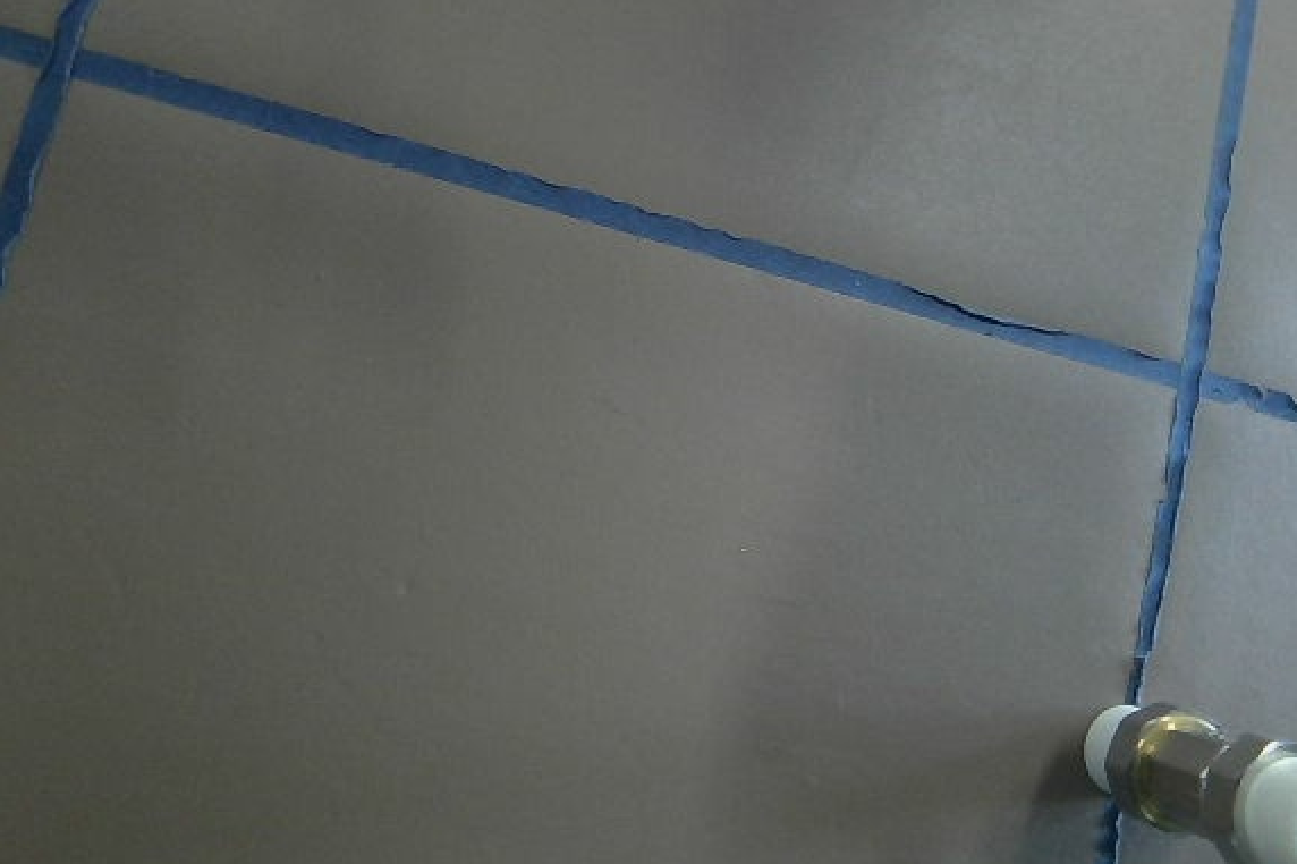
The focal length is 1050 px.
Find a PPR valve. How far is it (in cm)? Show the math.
Position in the image: (1284, 815)
Opposite edges: (1222, 853), (1254, 735)
Size in pixels = sqrt((1254 - 1222)^2 + (853 - 735)^2) = 122 px
Physical size ≈ 3.5 cm
Distance = focal length * physical size / size in pixels = 1050 * 3.5 / 122 = 30.1 cm
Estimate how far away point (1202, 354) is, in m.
0.40
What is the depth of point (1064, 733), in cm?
37.6
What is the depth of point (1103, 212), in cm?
39.6
